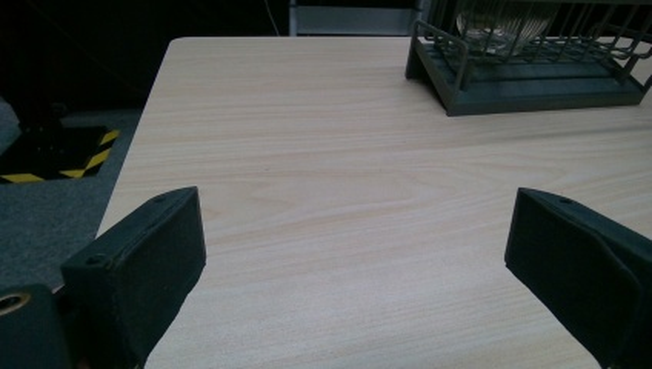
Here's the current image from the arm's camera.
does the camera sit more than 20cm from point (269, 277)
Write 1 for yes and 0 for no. 0
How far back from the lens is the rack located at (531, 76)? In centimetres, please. 32.8
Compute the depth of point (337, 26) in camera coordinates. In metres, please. 1.990
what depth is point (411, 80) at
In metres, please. 0.369
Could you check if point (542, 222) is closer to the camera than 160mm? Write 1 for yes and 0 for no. 1
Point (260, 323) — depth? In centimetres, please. 13.8
